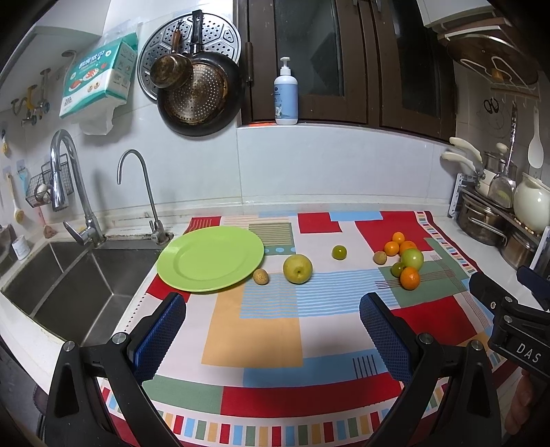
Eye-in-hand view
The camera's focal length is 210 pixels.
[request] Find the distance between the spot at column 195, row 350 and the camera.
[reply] Close to 23.7 centimetres.
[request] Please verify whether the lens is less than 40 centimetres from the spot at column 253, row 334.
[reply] yes
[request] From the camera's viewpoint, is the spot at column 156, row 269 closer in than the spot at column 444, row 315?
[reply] no
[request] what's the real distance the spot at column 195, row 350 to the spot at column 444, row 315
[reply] Best guess: 39.3 centimetres.
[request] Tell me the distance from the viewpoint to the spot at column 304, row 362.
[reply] 22.4 centimetres or so.
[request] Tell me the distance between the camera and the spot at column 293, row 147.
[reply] Around 50.4 centimetres.
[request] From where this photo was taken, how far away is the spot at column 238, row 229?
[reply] 49.1 centimetres.
